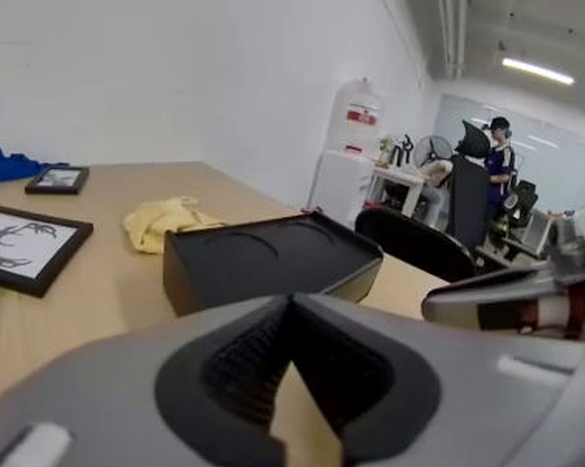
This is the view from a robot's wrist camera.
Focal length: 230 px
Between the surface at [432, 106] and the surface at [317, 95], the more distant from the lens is the surface at [432, 106].
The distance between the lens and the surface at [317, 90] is 1.1 m.
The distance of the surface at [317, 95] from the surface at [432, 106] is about 3.8 m.
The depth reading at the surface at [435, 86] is 3.4 m.
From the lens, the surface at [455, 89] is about 3.2 m away.
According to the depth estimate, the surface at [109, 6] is 0.3 m from the camera.
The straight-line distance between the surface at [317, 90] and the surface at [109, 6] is 1.0 m.
